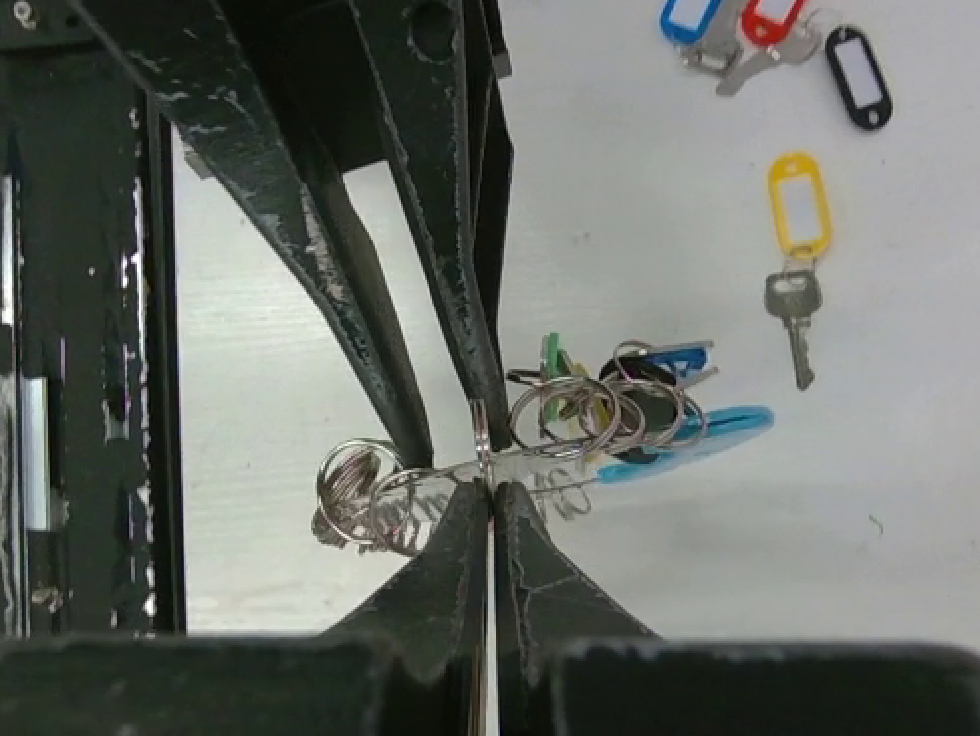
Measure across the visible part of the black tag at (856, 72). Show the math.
True span ≈ 4.7 cm
Edge pixels: (839, 29), (878, 128)
Span in the image = √((878 - 839)² + (128 - 29)²) = 106 px
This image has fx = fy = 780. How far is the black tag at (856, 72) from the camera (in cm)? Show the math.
Distance from the camera = focal length × true span / span in the image = 780 × 4.7 / 106 = 34.6 cm
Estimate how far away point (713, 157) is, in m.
0.348
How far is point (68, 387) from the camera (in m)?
0.354
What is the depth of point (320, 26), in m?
0.130
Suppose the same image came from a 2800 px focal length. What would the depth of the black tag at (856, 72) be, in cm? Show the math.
Distance from the camera = focal length × true span / span in the image = 2800 × 4.7 / 106 = 124.2 cm
